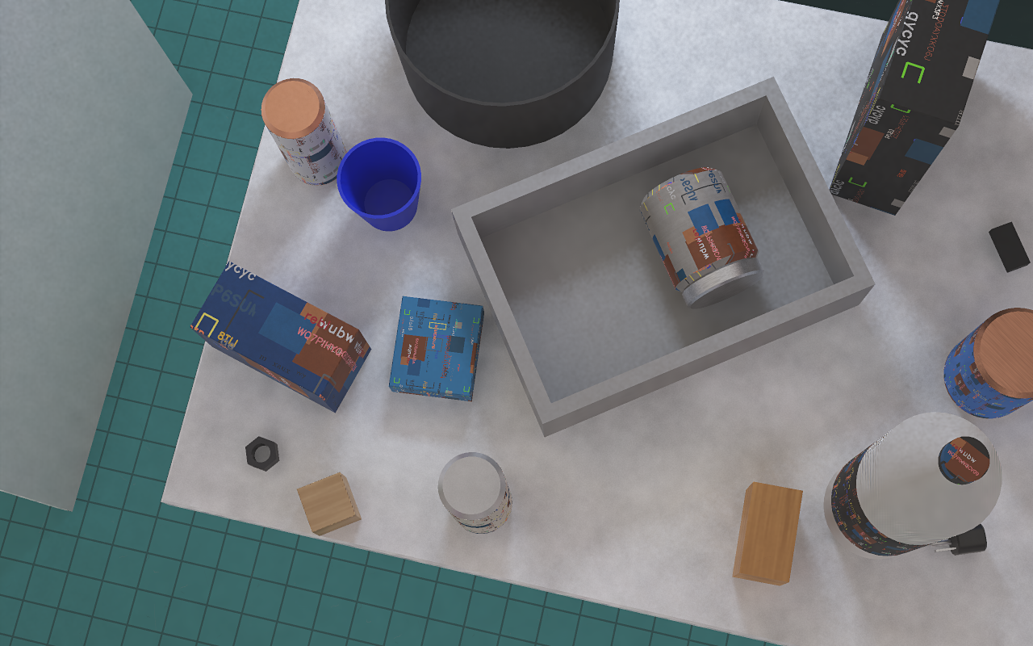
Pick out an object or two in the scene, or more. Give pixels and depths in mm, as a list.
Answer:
- bottle [913, 487]: 1043 mm
- can [993, 366]: 1213 mm

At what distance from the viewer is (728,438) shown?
1319 mm

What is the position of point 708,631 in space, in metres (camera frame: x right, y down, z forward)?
(0.243, 0.389, 1.930)

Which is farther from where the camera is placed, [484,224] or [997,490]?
[484,224]

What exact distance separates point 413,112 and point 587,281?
8.86 inches

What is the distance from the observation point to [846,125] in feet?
4.517

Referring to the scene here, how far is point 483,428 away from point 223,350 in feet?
0.775

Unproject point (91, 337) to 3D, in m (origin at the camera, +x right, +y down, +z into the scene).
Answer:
(-0.537, 0.019, 1.928)

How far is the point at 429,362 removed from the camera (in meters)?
1.315

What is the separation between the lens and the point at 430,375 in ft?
4.305

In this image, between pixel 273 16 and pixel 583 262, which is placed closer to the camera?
pixel 583 262

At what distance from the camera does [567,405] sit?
4.115 feet

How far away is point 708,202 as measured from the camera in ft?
4.211

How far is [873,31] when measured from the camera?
1.395m

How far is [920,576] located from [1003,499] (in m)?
0.098

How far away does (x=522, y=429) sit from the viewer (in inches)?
52.25

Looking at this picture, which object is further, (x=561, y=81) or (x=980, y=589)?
(x=561, y=81)

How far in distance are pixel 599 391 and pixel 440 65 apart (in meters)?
0.353
